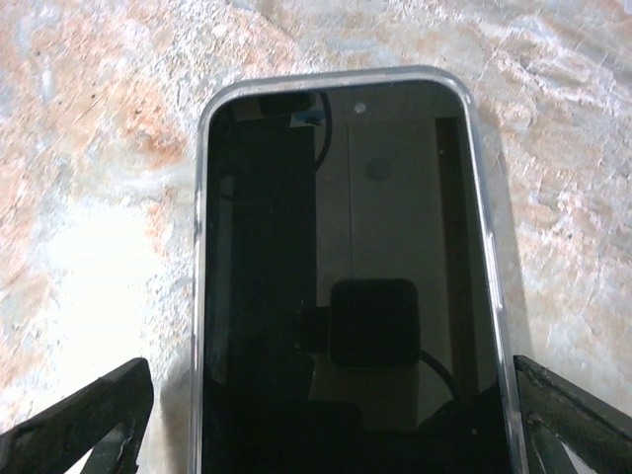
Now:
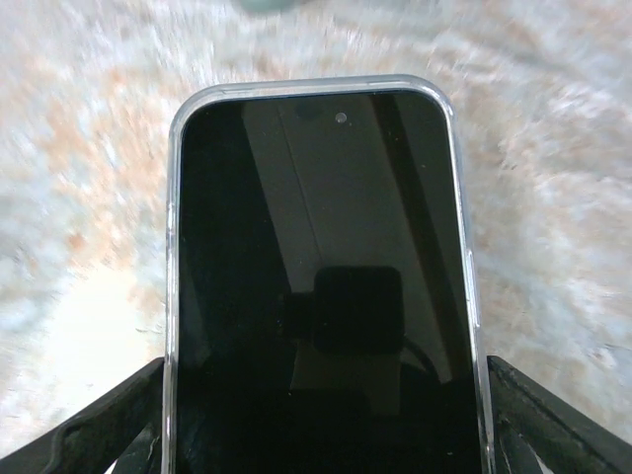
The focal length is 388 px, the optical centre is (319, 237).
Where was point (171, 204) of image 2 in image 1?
moved
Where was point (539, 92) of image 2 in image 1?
out of view
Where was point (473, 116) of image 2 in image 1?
[533, 146]
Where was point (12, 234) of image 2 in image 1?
out of view
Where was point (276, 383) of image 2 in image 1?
moved
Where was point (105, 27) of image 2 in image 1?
out of view
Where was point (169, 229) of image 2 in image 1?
moved
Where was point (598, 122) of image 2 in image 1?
out of view
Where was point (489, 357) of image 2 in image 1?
on the gripper
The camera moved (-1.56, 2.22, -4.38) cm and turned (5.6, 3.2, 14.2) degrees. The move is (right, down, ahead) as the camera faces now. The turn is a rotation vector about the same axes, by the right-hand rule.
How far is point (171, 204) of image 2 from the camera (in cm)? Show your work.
In image 1: it moved, so can't triangulate
Depth ≈ 9.6 cm
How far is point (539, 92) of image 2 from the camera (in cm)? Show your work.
In image 1: out of view, so can't triangulate
Depth ≈ 16.5 cm
